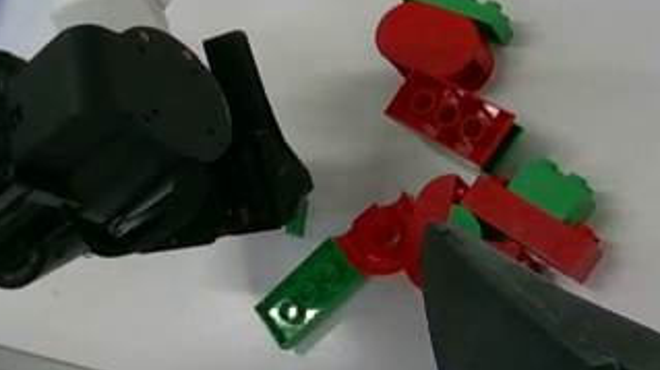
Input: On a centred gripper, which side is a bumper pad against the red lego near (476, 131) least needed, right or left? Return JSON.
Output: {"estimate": "left"}
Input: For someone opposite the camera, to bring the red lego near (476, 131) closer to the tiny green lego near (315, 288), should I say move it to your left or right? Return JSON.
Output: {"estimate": "right"}
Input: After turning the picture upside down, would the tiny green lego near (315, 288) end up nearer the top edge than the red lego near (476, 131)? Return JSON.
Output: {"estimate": "yes"}
